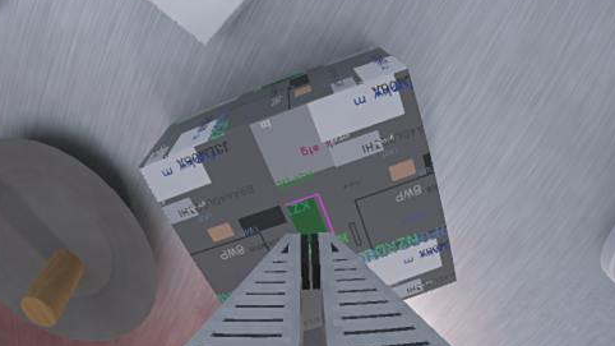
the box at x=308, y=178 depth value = 20.3 cm
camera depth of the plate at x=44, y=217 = 27.9 cm
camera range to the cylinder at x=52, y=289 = 25.5 cm
